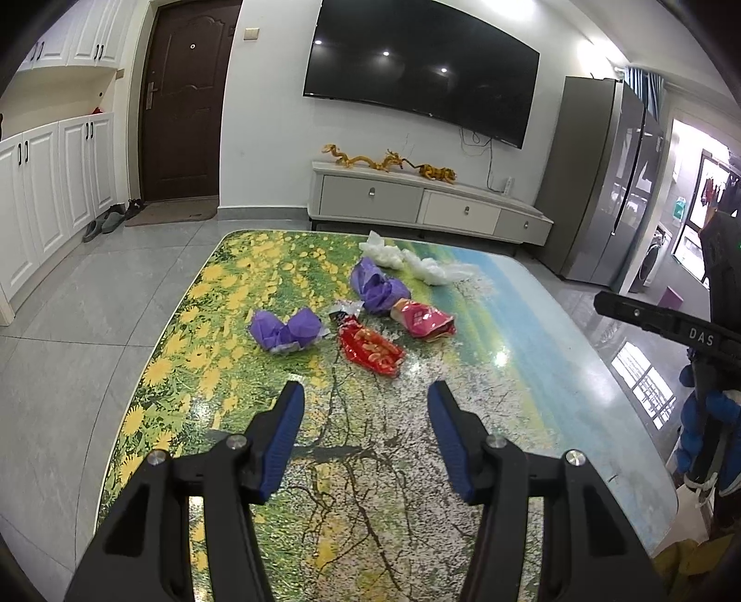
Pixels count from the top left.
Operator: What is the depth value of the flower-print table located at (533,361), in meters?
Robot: ~0.302 meters
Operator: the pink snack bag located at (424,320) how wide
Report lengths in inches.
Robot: ~1.5 inches
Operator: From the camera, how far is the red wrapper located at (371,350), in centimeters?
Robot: ~26.2 centimeters
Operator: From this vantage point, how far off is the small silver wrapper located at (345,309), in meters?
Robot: ~0.290 meters
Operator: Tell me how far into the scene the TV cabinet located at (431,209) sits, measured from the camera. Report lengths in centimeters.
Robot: ~162.4 centimeters
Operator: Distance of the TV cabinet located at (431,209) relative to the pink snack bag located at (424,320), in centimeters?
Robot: ~151.4 centimeters
